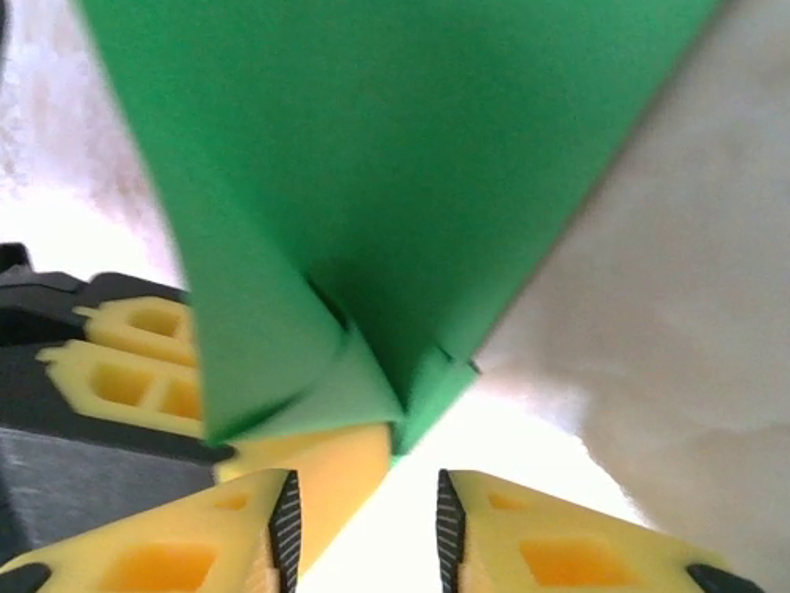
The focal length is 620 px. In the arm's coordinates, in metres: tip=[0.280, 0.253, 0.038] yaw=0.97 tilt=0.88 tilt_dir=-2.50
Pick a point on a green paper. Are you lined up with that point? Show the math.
Green paper: at (406, 70)
Spot straight below the gripper: (490, 439)
Gap right in the picture ≈ -0.012 m
Gap up in the picture ≈ 0.065 m
Picture right, in the arm's axes = (cos(yaw), sin(yaw)) = (cos(0.97), sin(0.97)) = (0.565, 0.825)
Picture up, in the arm's axes = (-sin(yaw), cos(yaw)) = (-0.825, 0.565)
Move = gap right · picture right + gap up · picture up = -0.012 · (0.565, 0.825) + 0.065 · (-0.825, 0.565) = (-0.060, 0.027) m
New position = tip + move = (0.280, 0.253) + (-0.060, 0.027) = (0.220, 0.280) m
Distance to move = √((-0.060)² + 0.027²) = 0.066 m
Lined up (within 0.02 m)? 0.066 ≥ 0.02, so no
